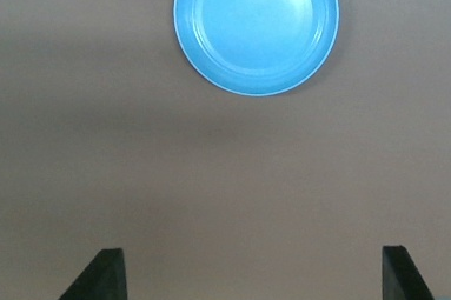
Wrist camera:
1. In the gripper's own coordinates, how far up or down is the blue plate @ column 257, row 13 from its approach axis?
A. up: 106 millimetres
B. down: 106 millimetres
A.
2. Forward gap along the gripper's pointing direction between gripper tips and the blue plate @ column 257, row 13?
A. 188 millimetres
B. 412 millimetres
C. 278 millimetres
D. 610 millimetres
B.
